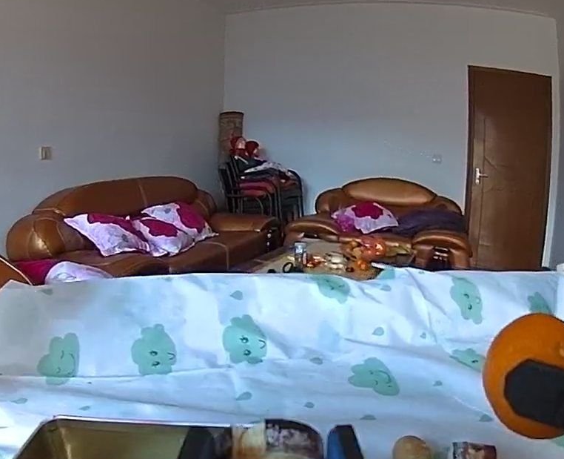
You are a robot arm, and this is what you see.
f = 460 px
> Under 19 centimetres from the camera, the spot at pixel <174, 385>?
No
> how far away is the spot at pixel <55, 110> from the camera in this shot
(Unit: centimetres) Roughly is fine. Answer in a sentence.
Seen from the camera, the spot at pixel <55, 110> lies at a depth of 276 centimetres.
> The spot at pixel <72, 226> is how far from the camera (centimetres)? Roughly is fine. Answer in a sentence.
The spot at pixel <72, 226> has a depth from the camera of 246 centimetres.
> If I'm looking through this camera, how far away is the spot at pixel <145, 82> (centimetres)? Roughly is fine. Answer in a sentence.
The range from the camera to the spot at pixel <145, 82> is 368 centimetres.
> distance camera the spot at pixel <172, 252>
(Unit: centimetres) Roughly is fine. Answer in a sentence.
From the viewpoint of this photo, the spot at pixel <172, 252> is 274 centimetres away.
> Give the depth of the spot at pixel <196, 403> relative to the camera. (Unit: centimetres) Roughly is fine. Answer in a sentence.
The spot at pixel <196, 403> has a depth from the camera of 34 centimetres.
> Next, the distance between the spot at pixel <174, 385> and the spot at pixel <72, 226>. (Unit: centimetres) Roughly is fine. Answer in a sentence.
Measured in 3D, the distance from the spot at pixel <174, 385> to the spot at pixel <72, 226> is 237 centimetres.
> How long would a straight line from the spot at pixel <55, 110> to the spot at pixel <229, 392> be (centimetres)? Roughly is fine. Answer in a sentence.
In the real scene, the spot at pixel <55, 110> and the spot at pixel <229, 392> are separated by 299 centimetres, point to point.
